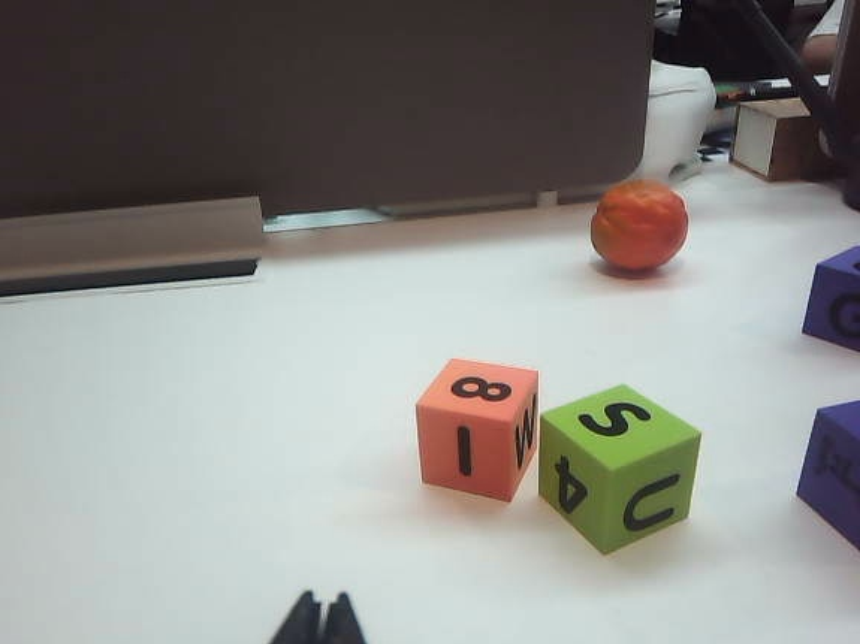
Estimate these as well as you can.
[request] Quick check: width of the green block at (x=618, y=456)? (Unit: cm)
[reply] 8.0 centimetres
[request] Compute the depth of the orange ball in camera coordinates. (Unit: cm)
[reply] 54.8 centimetres
